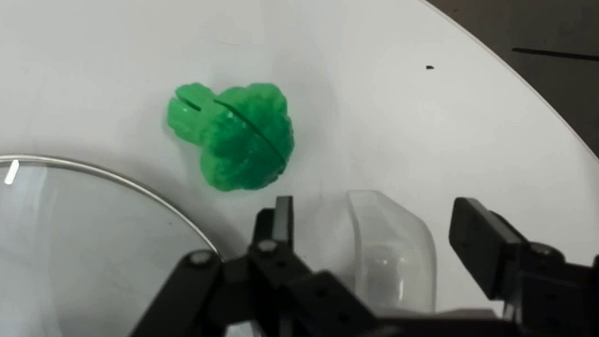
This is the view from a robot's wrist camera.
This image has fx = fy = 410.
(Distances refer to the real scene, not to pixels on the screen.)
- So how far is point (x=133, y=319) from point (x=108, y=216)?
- It's about 2.2 in.
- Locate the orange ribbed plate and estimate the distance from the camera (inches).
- I don't see any orange ribbed plate in this image.
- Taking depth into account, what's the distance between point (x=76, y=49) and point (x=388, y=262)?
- roughly 7.6 in
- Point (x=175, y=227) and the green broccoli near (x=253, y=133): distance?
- Around 3.1 in, point to point.
